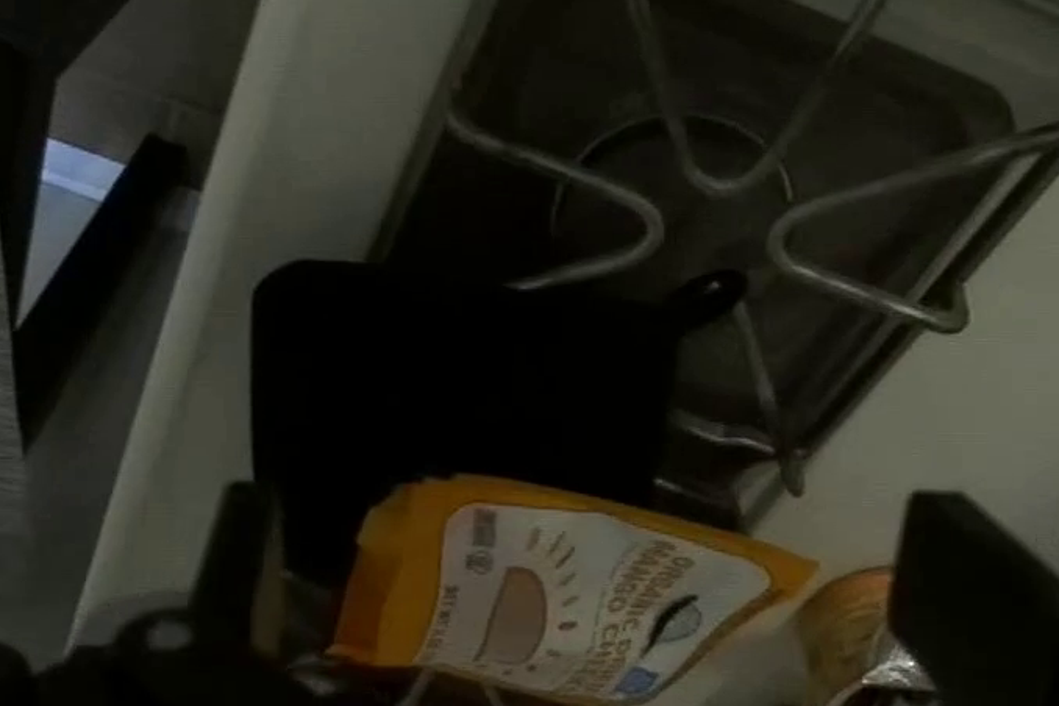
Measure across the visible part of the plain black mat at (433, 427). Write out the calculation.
Real span ≈ 16.9 cm
Opposite edges: (252, 424), (669, 432)
Span in pixels = √((669 − 252)² + (432 − 424)²) = 417 px
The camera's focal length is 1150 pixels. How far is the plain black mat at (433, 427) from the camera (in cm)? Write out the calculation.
Distance from the camera = focal length × real span ÷ span in pixels = 1150 × 16.9 ÷ 417 = 46.6 cm
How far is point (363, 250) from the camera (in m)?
0.474
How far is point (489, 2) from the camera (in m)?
0.403
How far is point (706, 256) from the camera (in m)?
0.422
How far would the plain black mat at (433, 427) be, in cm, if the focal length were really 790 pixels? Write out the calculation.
Distance from the camera = focal length × real span ÷ span in pixels = 790 × 16.9 ÷ 417 = 32.0 cm
